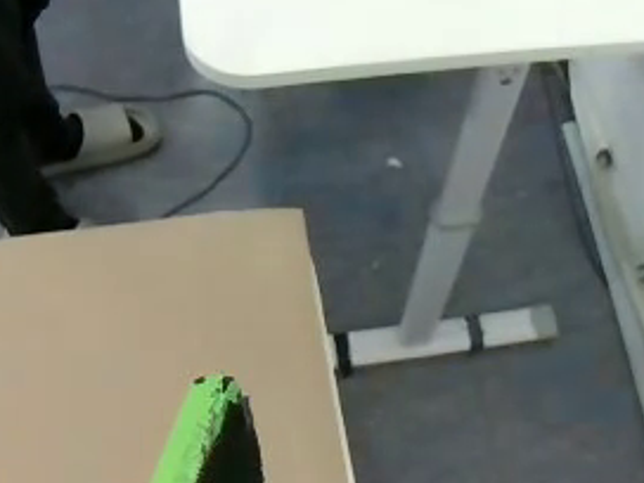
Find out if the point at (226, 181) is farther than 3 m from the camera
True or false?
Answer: False
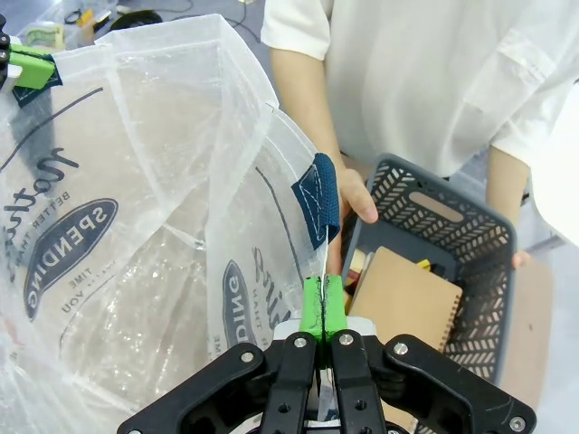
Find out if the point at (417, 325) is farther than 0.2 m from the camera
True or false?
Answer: True
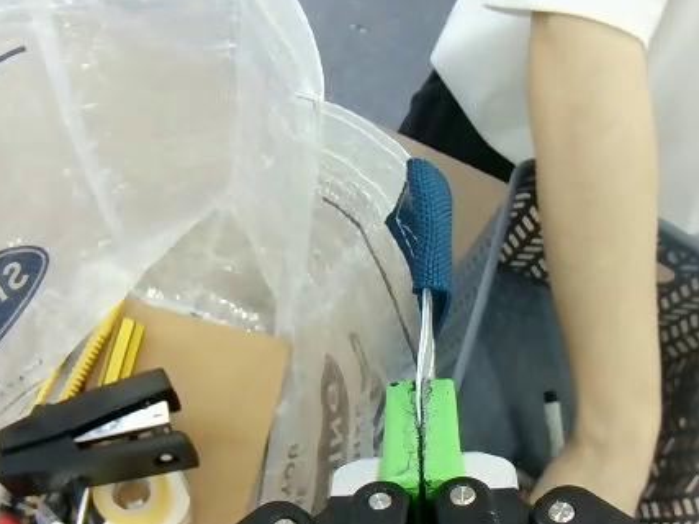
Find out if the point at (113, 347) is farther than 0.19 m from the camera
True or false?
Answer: True
